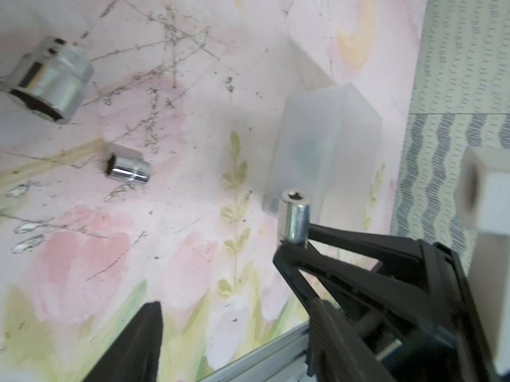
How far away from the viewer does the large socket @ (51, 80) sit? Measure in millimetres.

133 millimeters

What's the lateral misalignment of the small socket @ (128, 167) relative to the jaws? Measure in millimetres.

69 millimeters to the left

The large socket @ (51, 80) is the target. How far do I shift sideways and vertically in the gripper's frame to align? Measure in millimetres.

88 millimeters to the left, 60 millimeters up

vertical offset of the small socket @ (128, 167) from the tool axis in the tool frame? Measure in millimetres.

3 millimeters up

